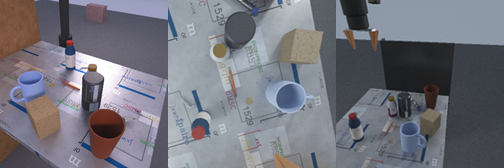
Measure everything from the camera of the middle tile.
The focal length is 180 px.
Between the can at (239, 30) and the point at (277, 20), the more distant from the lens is the point at (277, 20).
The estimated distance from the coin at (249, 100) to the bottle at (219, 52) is 0.195 meters.
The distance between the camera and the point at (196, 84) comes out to 0.502 meters.
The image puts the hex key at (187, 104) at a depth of 0.496 meters.
